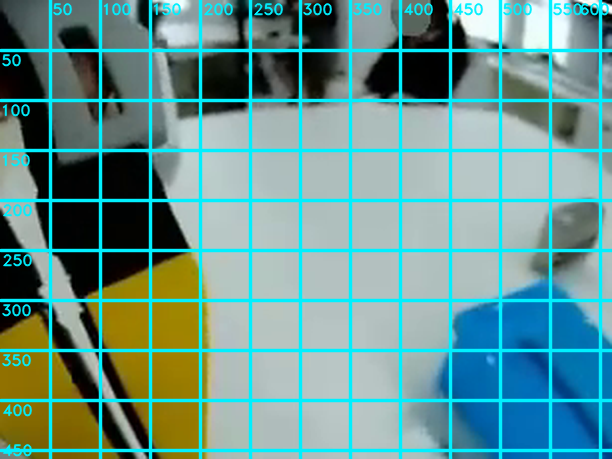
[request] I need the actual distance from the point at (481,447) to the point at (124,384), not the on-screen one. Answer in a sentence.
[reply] The straight-line distance between the point at (481,447) and the point at (124,384) is 23.5 cm.
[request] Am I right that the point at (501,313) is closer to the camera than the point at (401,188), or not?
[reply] Yes.
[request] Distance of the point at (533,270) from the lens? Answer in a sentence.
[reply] From the viewpoint of this photo, the point at (533,270) is 39.7 cm away.
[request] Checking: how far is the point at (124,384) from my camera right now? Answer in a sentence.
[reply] The distance from the camera to the point at (124,384) comes out to 6.0 cm.
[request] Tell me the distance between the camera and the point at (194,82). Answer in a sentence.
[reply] The camera is separated from the point at (194,82) by 272.6 cm.
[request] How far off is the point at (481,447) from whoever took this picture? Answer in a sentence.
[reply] The estimated depth of the point at (481,447) from the camera is 21.8 cm.
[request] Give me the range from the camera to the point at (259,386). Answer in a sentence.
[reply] In this image, the depth of the point at (259,386) is roughly 24.1 cm.
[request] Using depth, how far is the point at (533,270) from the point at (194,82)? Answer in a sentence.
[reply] The actual distance between the point at (533,270) and the point at (194,82) is close to 272.9 cm.
